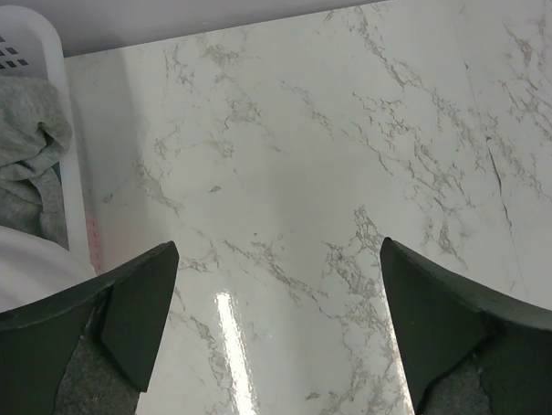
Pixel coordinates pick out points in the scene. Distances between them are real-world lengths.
distance the spot at pixel (344, 14) and the spot at pixel (426, 40)
Reply in plain English. -> The distance of the spot at pixel (344, 14) from the spot at pixel (426, 40) is about 9.5 centimetres.
What is the distance between the camera and the spot at pixel (344, 14)? Reply in plain English. -> In this image, the depth of the spot at pixel (344, 14) is roughly 39.1 centimetres.
What's the range from the camera to the spot at pixel (426, 40)? Reply in plain English. -> The camera sees the spot at pixel (426, 40) at a depth of 38.9 centimetres.
The spot at pixel (466, 148) is how far from the spot at pixel (516, 247)? Reply in plain English. -> The real-world distance between the spot at pixel (516, 247) and the spot at pixel (466, 148) is approximately 11.6 centimetres.
Measure how far the spot at pixel (451, 178) and the spot at pixel (45, 367) are from each other. Reply in plain English. -> Straight-line distance, the spot at pixel (451, 178) to the spot at pixel (45, 367): 38.8 centimetres.
Compute the depth of the spot at pixel (516, 247) in camera coordinates. Reply in plain English. -> Relative to the camera, the spot at pixel (516, 247) sits at a depth of 36.8 centimetres.
